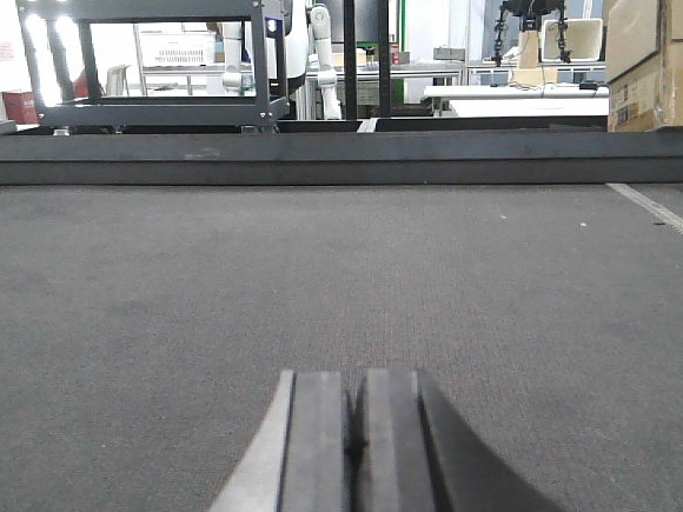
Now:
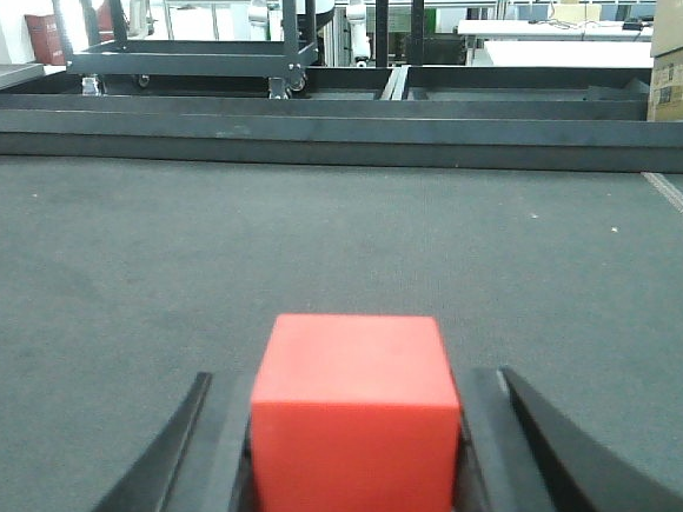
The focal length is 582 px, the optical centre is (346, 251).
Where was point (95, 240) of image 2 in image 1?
[54, 248]
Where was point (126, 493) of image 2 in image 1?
on the gripper
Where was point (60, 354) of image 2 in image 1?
[6, 339]
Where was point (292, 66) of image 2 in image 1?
[264, 114]
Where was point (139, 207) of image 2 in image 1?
[103, 222]
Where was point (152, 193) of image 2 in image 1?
[117, 211]
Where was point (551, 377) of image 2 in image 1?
[528, 339]
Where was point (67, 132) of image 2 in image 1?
[33, 160]
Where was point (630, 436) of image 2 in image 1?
[613, 384]
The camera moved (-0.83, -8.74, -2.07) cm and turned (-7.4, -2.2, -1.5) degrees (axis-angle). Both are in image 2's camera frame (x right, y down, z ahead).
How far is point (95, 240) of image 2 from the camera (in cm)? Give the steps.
Match in image 1: (54, 248)
Lens distortion: small
With the camera's turn undone = (54, 248) rotated by (7.4, 2.2, 1.5) degrees = (80, 166)
Shift in y = 166 - 240 = -74 px
Pixels from centre = 166 - 251 = -85 px
Depth = (focal length * move down - pixels from centre * move ahead) / shift = (582 * (-8.74) - (-85) * (-2.07)) / (-74) = (-5086.68 - 175.95) / (-74) = -5262.63 / (-74) = 71.1 cm
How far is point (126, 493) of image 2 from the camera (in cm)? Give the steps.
Match in image 1: it moves with the camera, so can't triangulate
Depth by eye: about 7.9 cm
